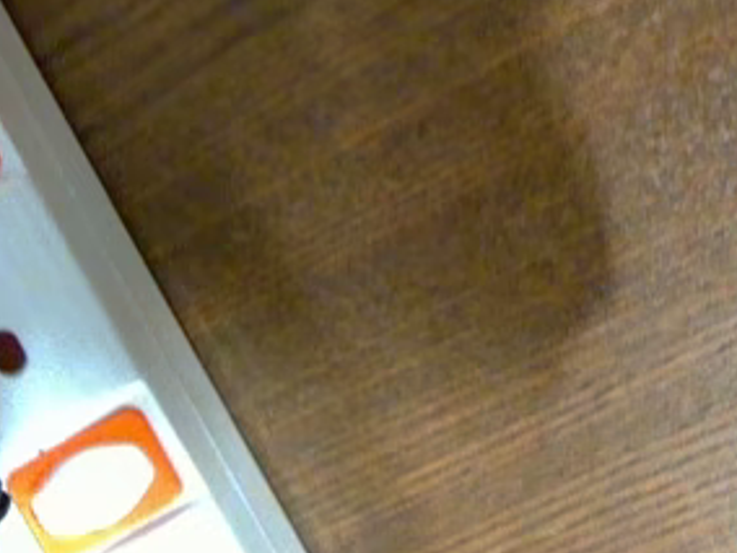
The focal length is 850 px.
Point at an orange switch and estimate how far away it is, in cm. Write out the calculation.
Pixel: (99, 484)
Endpoints: (30, 523), (164, 449)
Size in pixels = √((164 − 30)² + (523 − 449)²) = 153 px
True size ≈ 2.2 cm
Depth = focal length × true size / size in pixels = 850 × 2.2 / 153 = 12.2 cm
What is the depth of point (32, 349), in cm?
12.0
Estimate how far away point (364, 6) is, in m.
0.13
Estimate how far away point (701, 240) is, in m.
0.13
